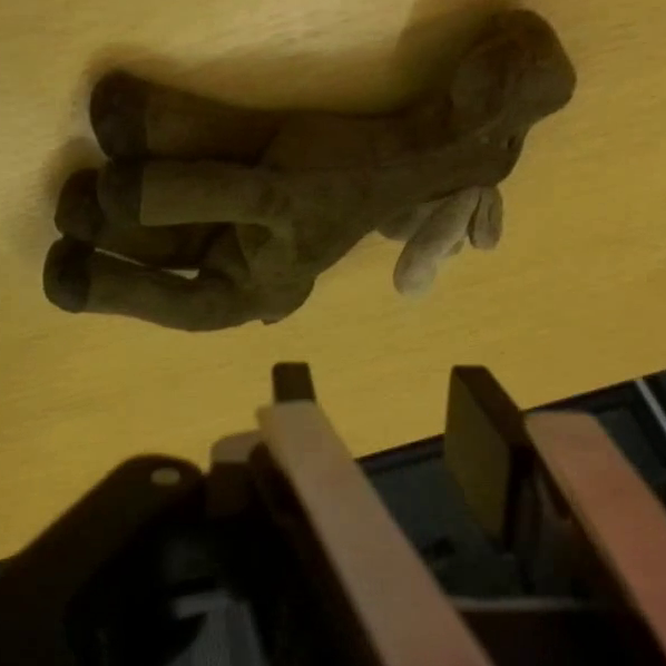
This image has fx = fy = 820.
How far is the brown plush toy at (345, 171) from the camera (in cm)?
34.8
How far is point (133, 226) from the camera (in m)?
0.356
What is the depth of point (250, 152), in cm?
34.6
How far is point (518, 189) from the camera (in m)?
0.407
